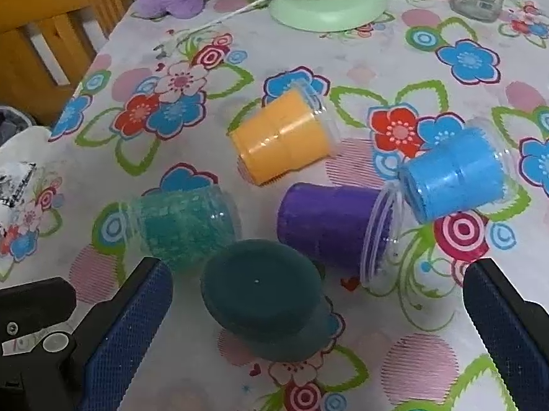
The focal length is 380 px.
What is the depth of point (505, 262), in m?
0.283
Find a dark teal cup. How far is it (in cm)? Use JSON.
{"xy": [267, 306], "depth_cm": 17.2}
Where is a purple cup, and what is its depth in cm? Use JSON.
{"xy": [333, 226], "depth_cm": 25.5}
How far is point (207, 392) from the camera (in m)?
0.236
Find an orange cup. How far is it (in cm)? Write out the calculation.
Pixel: (283, 139)
Opposite edges: (240, 163), (318, 118)
Apparent size = √((318 − 240)² + (163 − 118)²) = 90 px
Real size ≈ 7.4 cm
Distance = focal length × real size ÷ apparent size = 380 × 7.4 ÷ 90 = 31.2 cm
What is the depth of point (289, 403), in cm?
23.1
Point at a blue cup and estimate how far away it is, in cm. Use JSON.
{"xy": [456, 173], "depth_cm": 27.1}
